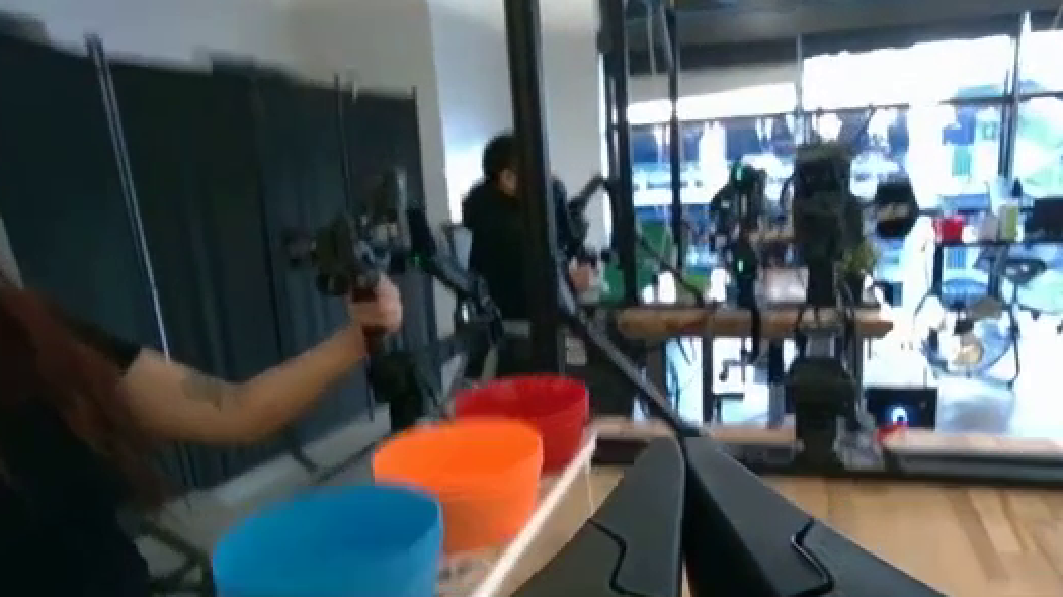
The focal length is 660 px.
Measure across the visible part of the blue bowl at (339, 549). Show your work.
Physical size ≈ 12.5 cm
Edge pixels: (217, 546), (440, 546)
Size in pixels = 440 - 217 = 223 px
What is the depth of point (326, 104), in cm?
309.7
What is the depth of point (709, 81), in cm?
440.2
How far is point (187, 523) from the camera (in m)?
0.957
